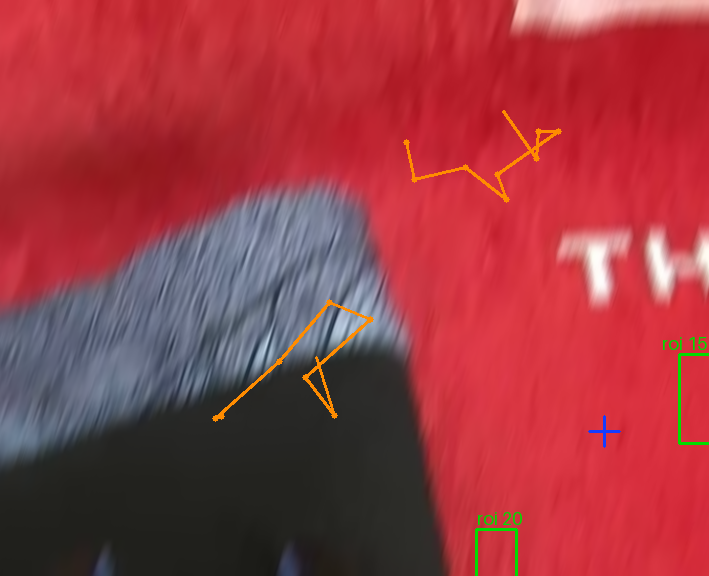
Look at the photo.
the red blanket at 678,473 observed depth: 18.1 cm
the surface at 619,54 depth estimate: 21.0 cm
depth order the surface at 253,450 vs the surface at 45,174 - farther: the surface at 45,174
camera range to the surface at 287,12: 18.7 cm
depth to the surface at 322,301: 17.2 cm
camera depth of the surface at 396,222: 24.1 cm
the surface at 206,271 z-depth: 17.8 cm
